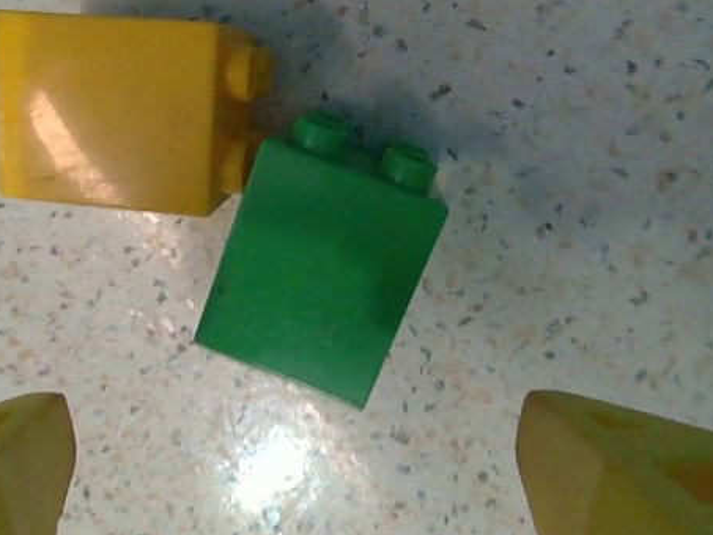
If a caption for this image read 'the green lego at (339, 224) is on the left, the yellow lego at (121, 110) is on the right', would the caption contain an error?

yes

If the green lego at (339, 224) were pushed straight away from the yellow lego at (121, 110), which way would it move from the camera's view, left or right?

right

